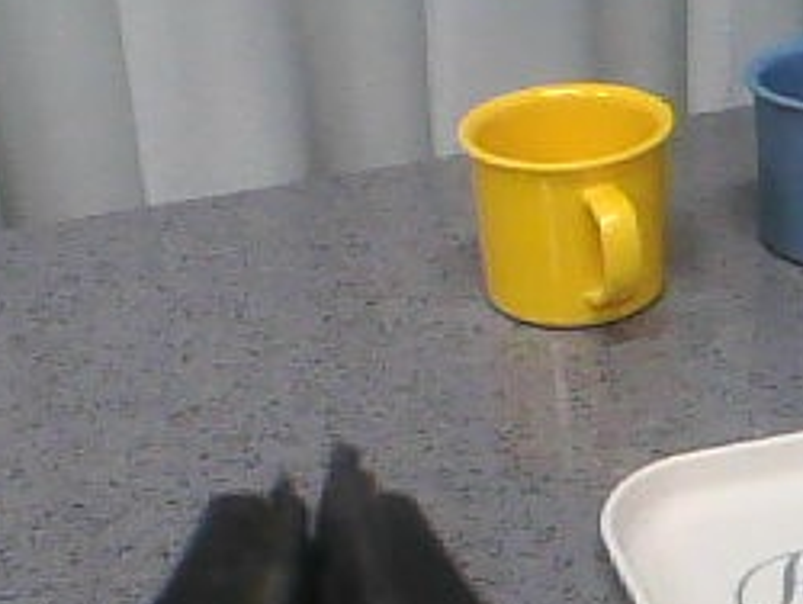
In reality, the yellow mug is 68 millimeters wide.
From the viewpoint of this photo, the yellow mug is 564 millimeters away.
